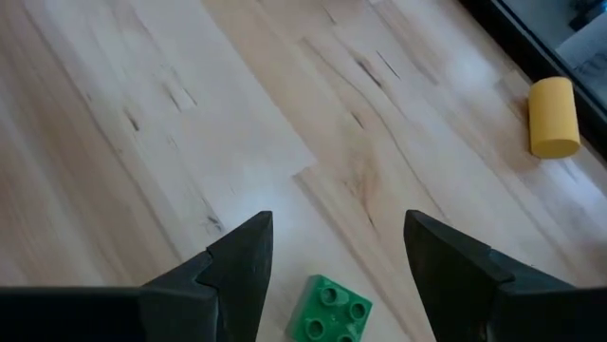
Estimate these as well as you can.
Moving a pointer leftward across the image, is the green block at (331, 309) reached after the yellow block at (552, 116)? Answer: Yes
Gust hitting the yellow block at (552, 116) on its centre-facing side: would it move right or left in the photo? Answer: Right
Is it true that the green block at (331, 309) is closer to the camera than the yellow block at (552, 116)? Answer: Yes
